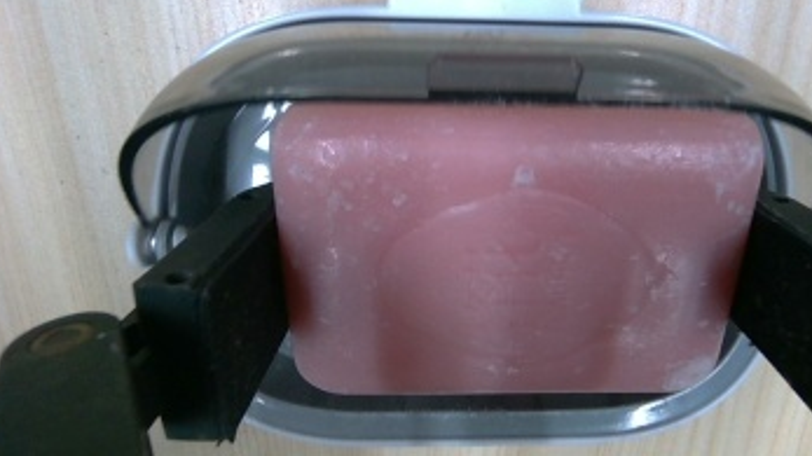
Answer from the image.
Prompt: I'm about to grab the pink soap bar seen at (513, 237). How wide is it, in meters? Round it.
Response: 0.04

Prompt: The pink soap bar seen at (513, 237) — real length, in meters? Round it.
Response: 0.07

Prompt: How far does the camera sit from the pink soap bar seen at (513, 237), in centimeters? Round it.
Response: 7

